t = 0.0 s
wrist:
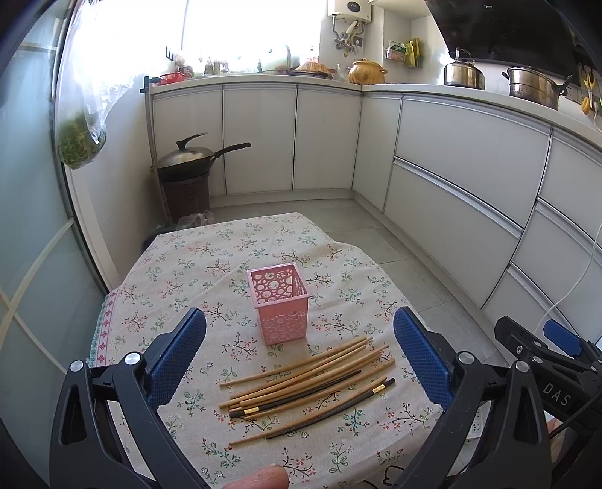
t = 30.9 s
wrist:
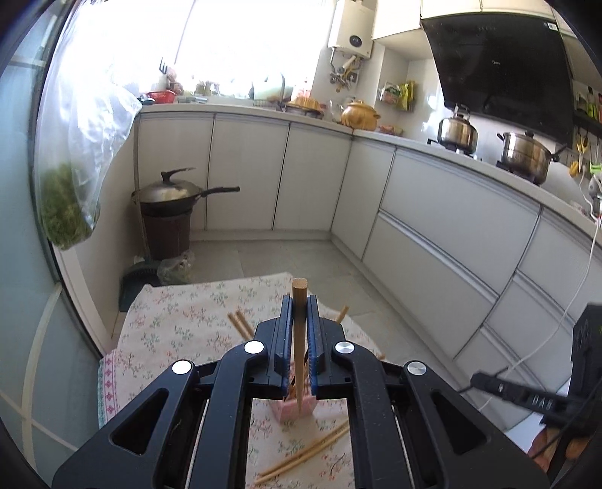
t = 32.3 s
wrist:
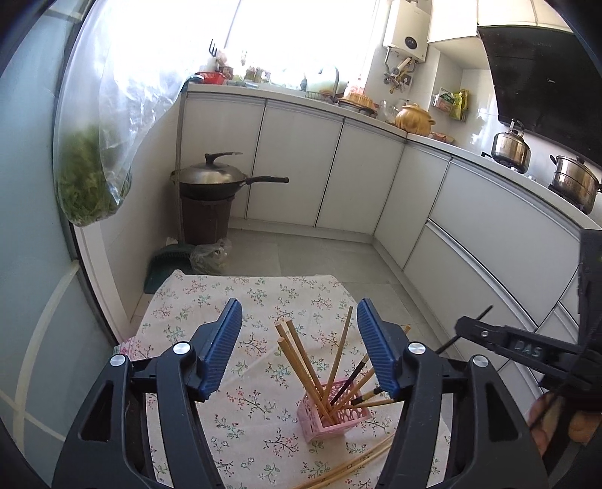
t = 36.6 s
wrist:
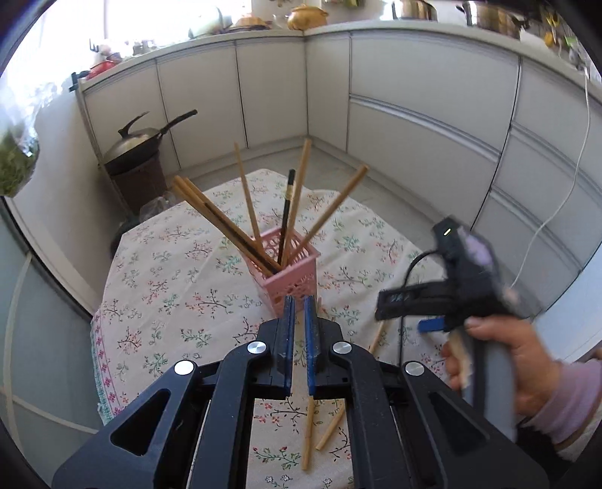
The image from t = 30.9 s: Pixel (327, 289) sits 1.130 m from the camera.
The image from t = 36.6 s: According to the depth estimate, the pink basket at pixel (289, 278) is 0.260 m from the camera.
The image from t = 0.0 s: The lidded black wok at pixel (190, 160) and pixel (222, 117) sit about 0.369 m from each other.
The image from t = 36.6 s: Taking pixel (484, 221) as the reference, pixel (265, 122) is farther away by 0.585 m.
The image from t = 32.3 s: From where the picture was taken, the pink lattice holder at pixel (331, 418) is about 0.276 m away.
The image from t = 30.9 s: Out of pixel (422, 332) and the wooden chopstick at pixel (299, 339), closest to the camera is the wooden chopstick at pixel (299, 339).
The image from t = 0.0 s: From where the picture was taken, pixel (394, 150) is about 0.995 m away.
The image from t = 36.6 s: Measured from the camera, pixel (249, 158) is 1.290 m away.
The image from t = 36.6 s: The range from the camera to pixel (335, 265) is 0.381 m.
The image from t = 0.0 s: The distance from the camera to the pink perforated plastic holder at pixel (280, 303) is 0.288 m.
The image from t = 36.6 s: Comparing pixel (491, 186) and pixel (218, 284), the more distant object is pixel (491, 186).
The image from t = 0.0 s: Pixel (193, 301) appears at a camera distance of 0.394 m.
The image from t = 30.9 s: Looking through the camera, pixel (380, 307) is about 1.072 m away.
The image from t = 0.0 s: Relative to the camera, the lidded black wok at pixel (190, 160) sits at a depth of 0.855 m.
